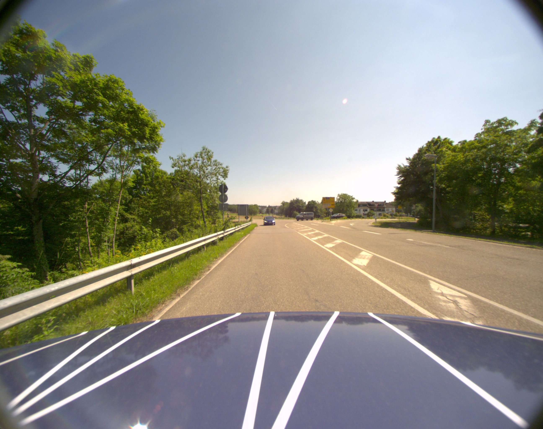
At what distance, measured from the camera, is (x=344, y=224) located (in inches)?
1046

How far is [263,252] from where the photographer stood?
8571 mm

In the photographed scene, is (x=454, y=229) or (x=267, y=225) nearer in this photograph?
(x=454, y=229)

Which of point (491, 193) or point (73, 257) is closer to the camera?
point (73, 257)

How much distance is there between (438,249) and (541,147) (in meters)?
11.2

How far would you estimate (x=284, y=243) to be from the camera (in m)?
11.2

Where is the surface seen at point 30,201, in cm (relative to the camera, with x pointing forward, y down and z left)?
(734, -58, 930)

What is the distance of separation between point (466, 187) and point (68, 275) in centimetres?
2768

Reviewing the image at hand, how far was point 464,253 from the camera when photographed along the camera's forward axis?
7.43 meters

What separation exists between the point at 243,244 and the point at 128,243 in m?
26.9

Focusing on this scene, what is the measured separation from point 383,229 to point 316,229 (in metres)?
6.71

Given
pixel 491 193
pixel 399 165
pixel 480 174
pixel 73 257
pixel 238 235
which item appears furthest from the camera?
pixel 399 165

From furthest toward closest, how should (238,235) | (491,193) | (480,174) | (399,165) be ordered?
(399,165), (480,174), (491,193), (238,235)

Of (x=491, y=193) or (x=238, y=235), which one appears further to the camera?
(x=491, y=193)

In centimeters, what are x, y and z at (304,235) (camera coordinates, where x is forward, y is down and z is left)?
(1445, 147, -241)

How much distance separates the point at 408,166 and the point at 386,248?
21.1m

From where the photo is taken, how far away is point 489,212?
16.1 metres

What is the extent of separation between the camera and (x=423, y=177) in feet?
75.6

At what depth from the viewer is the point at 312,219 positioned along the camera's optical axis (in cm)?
4661

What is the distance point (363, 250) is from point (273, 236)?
7542 millimetres

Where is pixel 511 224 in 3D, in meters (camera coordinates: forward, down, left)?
(17.09, 0.71, -21.39)

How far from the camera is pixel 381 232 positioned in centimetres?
1583

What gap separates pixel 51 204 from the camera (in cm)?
771
